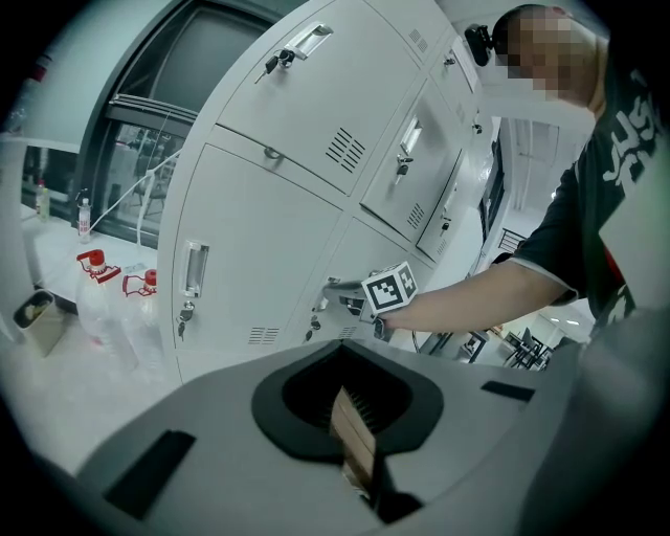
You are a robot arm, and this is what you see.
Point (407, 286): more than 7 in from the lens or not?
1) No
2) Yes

2

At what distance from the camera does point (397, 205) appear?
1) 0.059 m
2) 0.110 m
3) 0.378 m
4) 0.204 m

3

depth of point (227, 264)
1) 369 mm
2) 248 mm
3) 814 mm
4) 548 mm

2

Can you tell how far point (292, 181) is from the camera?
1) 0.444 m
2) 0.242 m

2

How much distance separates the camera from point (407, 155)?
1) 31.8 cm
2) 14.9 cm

1

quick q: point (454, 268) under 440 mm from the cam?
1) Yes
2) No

2

